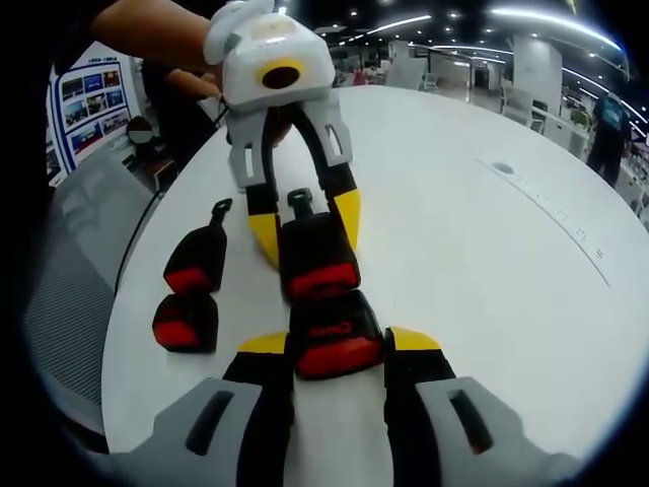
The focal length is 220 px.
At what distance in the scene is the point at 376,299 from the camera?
145 mm

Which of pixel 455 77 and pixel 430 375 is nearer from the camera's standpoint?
pixel 430 375

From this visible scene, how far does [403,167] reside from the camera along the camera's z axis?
284 millimetres

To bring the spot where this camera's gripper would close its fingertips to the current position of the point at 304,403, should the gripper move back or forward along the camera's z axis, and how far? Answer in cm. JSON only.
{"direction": "back", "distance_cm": 2.7}

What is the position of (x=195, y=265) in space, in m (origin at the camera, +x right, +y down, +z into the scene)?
(-0.107, 0.019, 0.145)

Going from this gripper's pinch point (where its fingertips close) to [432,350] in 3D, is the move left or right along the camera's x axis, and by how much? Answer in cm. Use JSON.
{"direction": "right", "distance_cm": 4.1}

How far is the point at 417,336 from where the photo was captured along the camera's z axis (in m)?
0.09

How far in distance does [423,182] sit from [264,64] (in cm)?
22.8

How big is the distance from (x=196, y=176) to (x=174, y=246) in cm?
25.1

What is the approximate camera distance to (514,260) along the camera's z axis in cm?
14.3

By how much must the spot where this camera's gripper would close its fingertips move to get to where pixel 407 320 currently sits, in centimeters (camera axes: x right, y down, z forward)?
(4.7, -0.9, 0.4)

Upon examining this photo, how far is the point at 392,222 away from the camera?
0.660ft

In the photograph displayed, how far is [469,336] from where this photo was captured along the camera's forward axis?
11.1 cm

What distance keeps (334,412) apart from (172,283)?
6.12 inches

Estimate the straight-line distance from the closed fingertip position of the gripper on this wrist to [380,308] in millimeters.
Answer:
37

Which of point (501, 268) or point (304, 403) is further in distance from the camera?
point (501, 268)

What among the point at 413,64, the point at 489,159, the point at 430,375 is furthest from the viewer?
the point at 413,64

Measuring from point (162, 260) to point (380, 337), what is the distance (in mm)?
260

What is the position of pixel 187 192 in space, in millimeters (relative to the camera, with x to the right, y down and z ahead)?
(-278, -94, 343)

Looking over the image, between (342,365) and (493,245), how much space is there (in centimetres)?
17.2

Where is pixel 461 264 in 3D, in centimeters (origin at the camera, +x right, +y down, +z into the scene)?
(10.9, 1.9, 15.4)

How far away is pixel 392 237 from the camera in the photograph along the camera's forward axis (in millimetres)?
187

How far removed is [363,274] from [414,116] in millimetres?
552

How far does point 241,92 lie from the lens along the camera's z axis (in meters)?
0.10

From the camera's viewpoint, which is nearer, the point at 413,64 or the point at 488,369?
the point at 488,369

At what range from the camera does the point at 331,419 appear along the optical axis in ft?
0.29

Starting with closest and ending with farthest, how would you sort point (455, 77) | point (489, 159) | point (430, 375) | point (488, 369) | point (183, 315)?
1. point (430, 375)
2. point (488, 369)
3. point (183, 315)
4. point (489, 159)
5. point (455, 77)
